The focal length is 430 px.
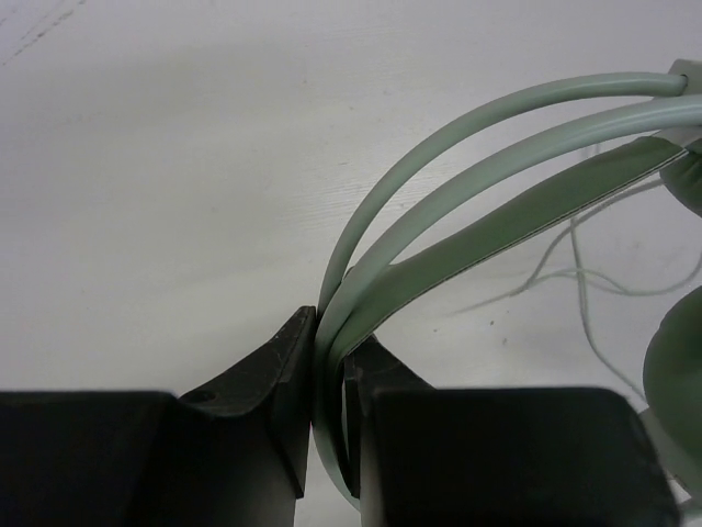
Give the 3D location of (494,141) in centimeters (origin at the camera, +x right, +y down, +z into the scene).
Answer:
(16.8, -15.4, 51.3)

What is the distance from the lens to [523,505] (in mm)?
31

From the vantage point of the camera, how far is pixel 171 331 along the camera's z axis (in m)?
0.447

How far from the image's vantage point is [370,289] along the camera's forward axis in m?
0.112

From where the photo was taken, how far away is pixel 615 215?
53.9 cm

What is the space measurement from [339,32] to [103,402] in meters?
0.534

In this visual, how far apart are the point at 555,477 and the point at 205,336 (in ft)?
1.499

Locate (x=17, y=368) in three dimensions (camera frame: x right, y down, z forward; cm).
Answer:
(-33.5, 9.8, 42.2)

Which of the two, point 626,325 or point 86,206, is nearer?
point 86,206

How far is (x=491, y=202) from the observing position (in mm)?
497

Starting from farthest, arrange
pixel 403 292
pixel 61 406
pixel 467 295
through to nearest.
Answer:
pixel 467 295, pixel 403 292, pixel 61 406

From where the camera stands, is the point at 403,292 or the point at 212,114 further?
the point at 212,114

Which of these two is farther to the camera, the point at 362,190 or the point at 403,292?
the point at 362,190

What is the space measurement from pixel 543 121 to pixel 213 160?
1.296 feet

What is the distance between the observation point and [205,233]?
1.496 ft

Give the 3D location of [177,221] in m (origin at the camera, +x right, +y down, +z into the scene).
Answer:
(-0.187, -0.051, 0.452)

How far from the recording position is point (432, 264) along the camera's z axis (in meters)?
0.111

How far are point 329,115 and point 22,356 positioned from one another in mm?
403

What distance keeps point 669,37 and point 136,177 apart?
0.689m

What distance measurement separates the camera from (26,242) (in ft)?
1.400

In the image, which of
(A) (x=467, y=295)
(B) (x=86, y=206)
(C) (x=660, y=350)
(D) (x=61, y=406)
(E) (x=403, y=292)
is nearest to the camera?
(D) (x=61, y=406)

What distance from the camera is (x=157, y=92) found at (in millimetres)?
452

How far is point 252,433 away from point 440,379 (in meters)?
0.464
